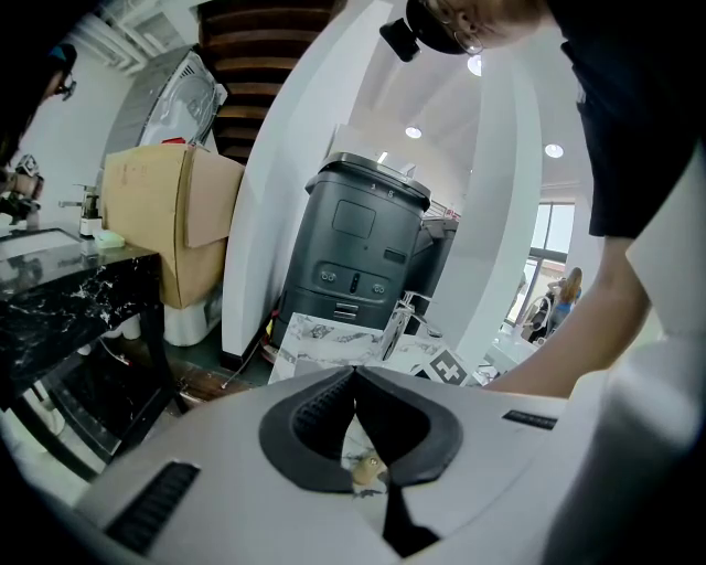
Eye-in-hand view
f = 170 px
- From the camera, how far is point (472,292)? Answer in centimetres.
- about 49.8 cm
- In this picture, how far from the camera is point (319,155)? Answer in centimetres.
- about 113.5 cm
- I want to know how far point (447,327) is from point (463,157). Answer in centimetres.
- about 477.0 cm
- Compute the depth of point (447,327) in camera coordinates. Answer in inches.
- about 22.5 in
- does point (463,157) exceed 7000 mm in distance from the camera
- nope
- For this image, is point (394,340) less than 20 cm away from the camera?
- nope
